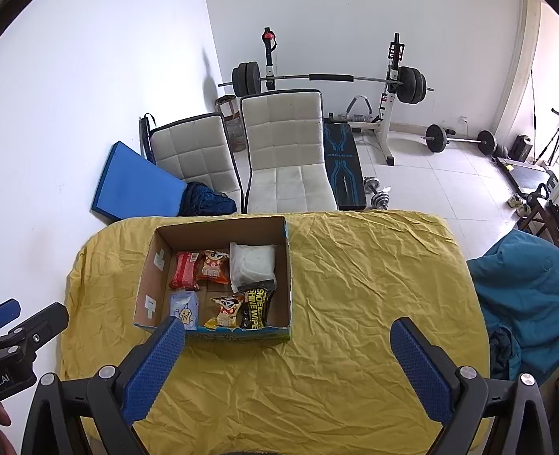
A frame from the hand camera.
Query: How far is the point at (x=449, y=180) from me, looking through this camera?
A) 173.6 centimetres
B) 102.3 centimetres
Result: A
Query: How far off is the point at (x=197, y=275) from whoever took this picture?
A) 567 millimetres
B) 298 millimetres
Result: A
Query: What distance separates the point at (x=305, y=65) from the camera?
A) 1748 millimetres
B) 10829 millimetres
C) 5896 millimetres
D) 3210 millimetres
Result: A
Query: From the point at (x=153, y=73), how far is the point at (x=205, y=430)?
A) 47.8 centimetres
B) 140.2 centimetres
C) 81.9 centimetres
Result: B
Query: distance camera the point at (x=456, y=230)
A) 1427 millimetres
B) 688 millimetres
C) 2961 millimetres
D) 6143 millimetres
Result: A
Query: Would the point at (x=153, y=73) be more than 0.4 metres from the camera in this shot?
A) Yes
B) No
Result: A
